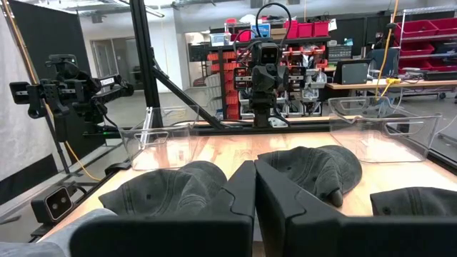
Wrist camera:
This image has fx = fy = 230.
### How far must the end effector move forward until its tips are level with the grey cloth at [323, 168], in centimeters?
For the fingertips to be even with the grey cloth at [323, 168], the arm must advance 27.2 cm.

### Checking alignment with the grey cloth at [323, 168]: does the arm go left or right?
With the gripper as reference, the grey cloth at [323, 168] sits to the right.

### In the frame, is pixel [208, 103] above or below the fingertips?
In the frame, pixel [208, 103] is above the fingertips.

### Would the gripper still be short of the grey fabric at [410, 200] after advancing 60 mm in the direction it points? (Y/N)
Y

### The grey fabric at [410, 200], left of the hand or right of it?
With the gripper as reference, the grey fabric at [410, 200] sits to the right.

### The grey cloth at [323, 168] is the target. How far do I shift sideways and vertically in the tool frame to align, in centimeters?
In the end effector's frame, pointing the fingers straight at the grey cloth at [323, 168] calls for a shift of 16.2 cm to the right and 15.9 cm down.

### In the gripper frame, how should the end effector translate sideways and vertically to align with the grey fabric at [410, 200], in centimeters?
The alignment correction needed for the grey fabric at [410, 200] in the gripper's own frame is 24.0 cm to the right and 14.6 cm down.

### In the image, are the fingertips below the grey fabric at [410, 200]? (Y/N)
N.

